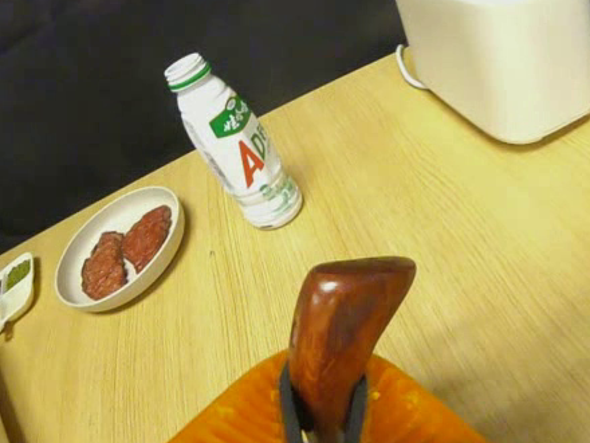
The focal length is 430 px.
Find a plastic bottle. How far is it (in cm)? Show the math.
Position in the image: (240, 141)
Edge pixels: (204, 160), (261, 123)
Span in pixels = √((261 − 204)² + (160 − 123)²) = 68 px
True span ≈ 6.1 cm
Distance from the camera = focal length × true span ÷ span in pixels = 430 × 6.1 ÷ 68 = 38.6 cm
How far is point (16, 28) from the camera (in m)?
0.513
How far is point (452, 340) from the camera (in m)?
0.248
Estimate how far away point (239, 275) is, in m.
0.388
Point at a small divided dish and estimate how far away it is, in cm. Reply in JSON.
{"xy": [3, 297], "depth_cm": 50.4}
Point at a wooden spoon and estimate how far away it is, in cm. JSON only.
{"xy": [341, 317], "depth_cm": 10.5}
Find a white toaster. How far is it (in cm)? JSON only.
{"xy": [502, 47], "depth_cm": 28.7}
